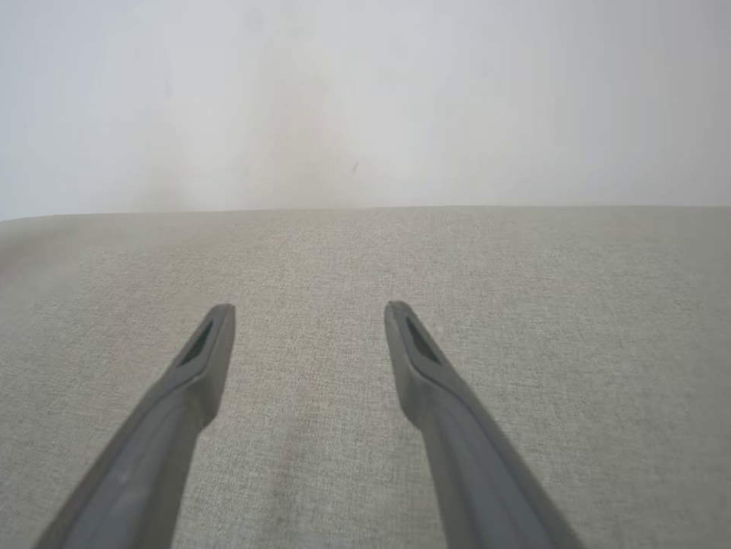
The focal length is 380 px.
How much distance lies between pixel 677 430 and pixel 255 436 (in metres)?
0.19

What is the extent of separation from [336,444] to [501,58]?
1.659 ft

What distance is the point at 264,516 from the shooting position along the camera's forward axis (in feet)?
0.47

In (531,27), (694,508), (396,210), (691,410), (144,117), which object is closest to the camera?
(694,508)

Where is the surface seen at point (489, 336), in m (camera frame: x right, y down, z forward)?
(0.071, 0.036, 0.224)

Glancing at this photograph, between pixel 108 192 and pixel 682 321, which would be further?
pixel 108 192

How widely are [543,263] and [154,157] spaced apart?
61.5cm

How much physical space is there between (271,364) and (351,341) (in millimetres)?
49

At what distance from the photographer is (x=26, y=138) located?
623mm

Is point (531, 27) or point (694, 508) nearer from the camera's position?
point (694, 508)

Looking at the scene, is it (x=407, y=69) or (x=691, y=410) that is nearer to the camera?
(x=691, y=410)

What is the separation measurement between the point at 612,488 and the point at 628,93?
508 millimetres

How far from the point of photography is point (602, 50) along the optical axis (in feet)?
1.57

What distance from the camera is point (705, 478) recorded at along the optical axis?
15.4 centimetres

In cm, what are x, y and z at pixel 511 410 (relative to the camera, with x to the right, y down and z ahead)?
(6.9, 6.5, 18.2)

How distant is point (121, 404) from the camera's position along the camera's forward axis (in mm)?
188

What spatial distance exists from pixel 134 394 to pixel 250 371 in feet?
0.22

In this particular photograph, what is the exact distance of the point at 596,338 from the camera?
0.726 ft

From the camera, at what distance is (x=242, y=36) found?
1.686 feet

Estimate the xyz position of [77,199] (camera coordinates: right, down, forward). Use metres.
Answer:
(-0.557, -0.148, 0.675)

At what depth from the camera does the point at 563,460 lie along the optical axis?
6.35 inches

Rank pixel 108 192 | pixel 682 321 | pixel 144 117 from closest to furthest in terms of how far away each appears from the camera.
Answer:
pixel 682 321
pixel 144 117
pixel 108 192

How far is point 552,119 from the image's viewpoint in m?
0.52
